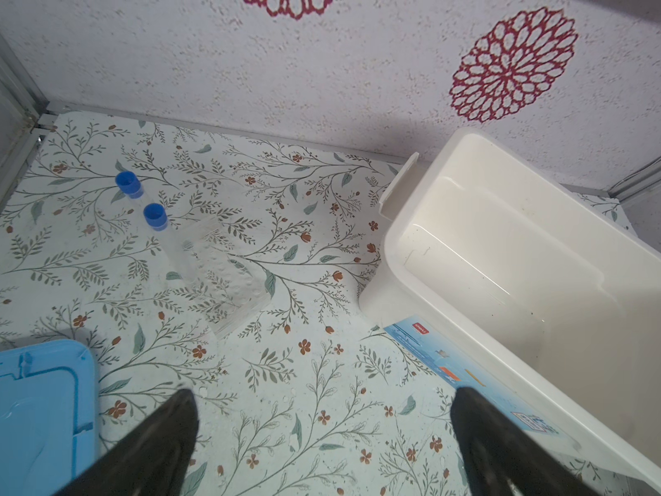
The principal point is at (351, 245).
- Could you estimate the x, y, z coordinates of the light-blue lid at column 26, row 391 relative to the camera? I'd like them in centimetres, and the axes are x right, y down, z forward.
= (-30.9, 14.0, 28.2)
